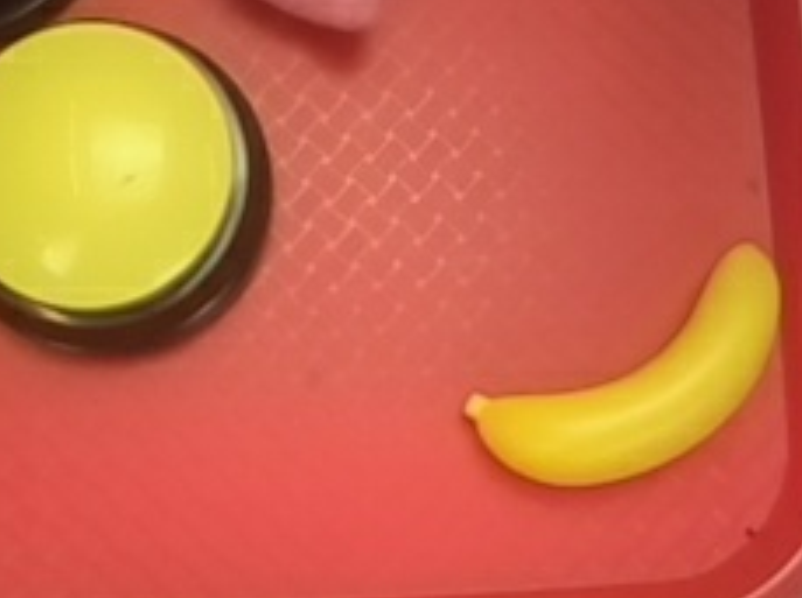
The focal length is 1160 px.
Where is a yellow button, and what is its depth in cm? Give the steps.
Location: (92, 166)
Edges: (92, 26), (92, 312)
Size in pixels = 312 - 26 = 286 px
Physical size ≈ 7.1 cm
Distance from the camera = focal length · physical size / size in pixels = 1160 · 7.1 / 286 = 28.8 cm
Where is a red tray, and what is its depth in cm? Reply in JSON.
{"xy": [590, 96], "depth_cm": 32.0}
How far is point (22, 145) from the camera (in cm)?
28.0
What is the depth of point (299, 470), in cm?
31.0
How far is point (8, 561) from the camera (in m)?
0.307
